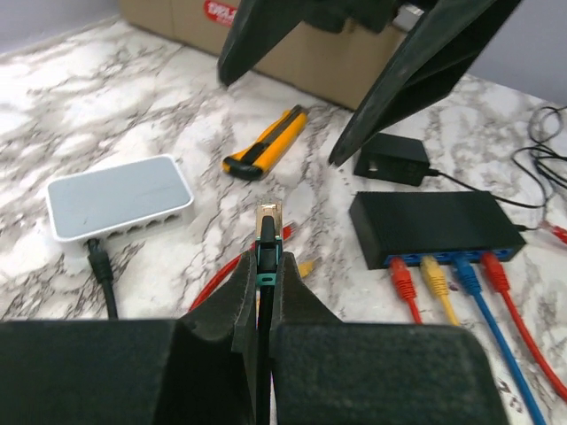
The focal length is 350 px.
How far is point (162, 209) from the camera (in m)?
0.273
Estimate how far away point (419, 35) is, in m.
0.119
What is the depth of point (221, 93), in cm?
43.8
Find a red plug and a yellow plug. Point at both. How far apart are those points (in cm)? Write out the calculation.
Red plug: pixel (493, 267), depth ≈ 28.7 cm
Yellow plug: pixel (434, 276), depth ≈ 27.3 cm
Difference across the image ≈ 5.5 cm
Depth difference = 28.7 - 27.3 = 1.4 cm
Straight-line distance = sqrt(difference across the image^2 + depth difference^2) = sqrt(5.5^2 + 1.4^2) = 5.7 cm
